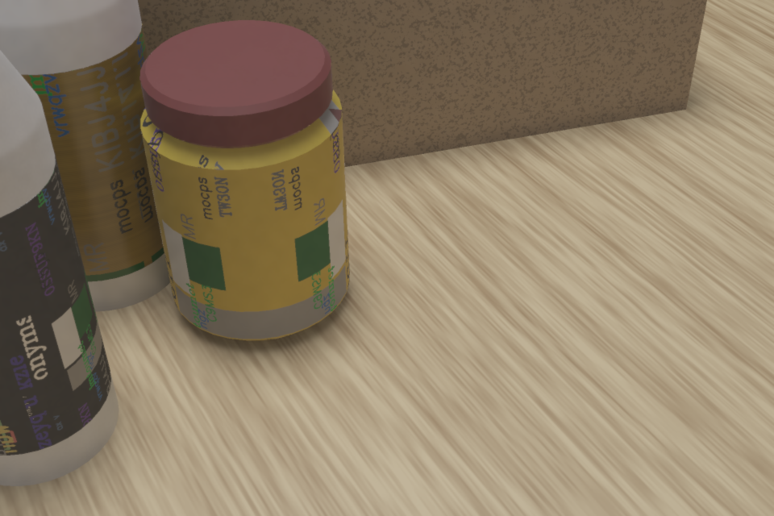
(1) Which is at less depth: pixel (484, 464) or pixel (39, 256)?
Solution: pixel (39, 256)
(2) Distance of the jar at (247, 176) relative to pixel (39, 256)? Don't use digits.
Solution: seven centimetres
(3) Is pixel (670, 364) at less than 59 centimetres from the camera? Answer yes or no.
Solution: yes
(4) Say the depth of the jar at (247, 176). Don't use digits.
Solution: thirty-three centimetres
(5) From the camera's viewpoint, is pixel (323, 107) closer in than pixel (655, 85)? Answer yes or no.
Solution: yes
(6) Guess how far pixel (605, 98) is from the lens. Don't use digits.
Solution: forty-nine centimetres
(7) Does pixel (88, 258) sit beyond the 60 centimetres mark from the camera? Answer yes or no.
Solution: no
